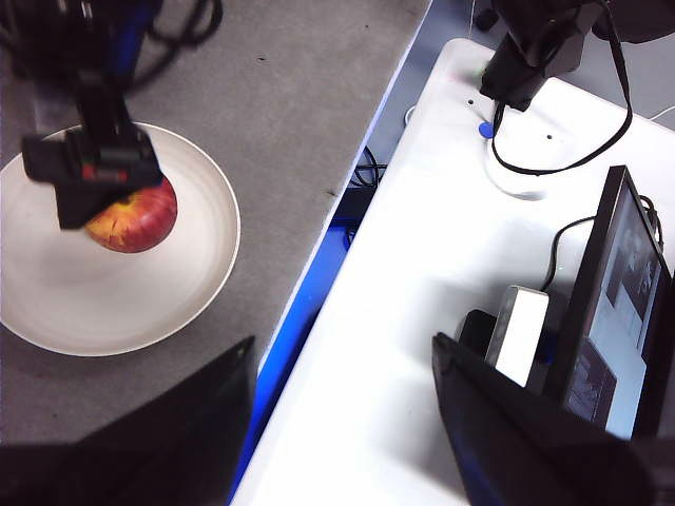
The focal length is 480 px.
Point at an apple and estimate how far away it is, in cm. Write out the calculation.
Position in the image: (137, 221)
Edge pixels: (98, 242), (176, 203)
Apparent span = sqrt((176 - 98)**2 + (242 - 203)**2) = 87 px
Real span ~ 6.5 cm
Depth = focal length * real span / apparent span = 480 * 6.5 / 87 = 35.9 cm
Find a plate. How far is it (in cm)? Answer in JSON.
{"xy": [78, 297], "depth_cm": 37.8}
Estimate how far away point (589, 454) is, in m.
0.063
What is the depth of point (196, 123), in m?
0.454
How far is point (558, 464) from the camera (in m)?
0.071
